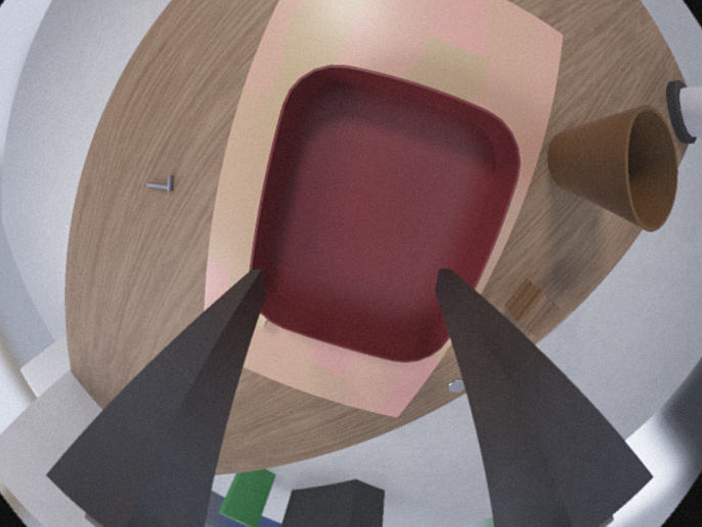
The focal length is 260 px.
- Where's the cup relative to you, gripper frame, all three ways? [cm]
- Right: 15.5 centimeters, then up: 6.9 centimeters, then forward: 1.2 centimeters.
- from the fingertips, is point (263,62) under 40 centimeters away
- Yes.
- Where does the tray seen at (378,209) lie vertically with respect to the gripper's line of approach, according to the wrist camera? [cm]
- Up: 0.2 centimeters.
- Looking down the gripper's axis, how far ahead of the tips is the tray? [cm]
- 9.7 centimeters.
- Looking at the wrist camera feed, what's the up/down separation between the cube seen at (532,307) and the gripper's pointing line? [cm]
- Down: 5.9 centimeters.
